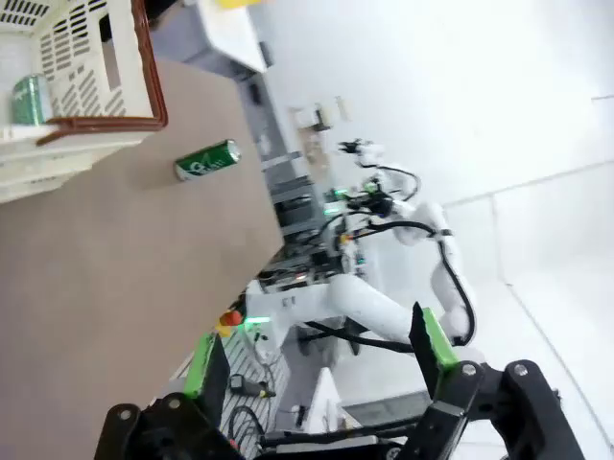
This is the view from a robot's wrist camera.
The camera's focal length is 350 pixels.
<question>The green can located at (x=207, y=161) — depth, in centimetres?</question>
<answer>The distance from the camera to the green can located at (x=207, y=161) is 65.5cm.</answer>
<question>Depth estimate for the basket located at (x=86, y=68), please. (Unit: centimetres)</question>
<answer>In this image, the depth of the basket located at (x=86, y=68) is roughly 32.5cm.</answer>
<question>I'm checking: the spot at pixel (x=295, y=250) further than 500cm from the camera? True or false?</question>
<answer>false</answer>
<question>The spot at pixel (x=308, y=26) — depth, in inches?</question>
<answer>The camera sees the spot at pixel (x=308, y=26) at a depth of 140.2in.</answer>
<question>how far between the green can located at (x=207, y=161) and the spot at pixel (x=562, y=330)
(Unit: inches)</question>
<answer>distance from the green can located at (x=207, y=161) to the spot at pixel (x=562, y=330) is roughly 137.2in</answer>
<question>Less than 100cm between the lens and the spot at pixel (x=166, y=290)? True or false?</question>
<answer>true</answer>
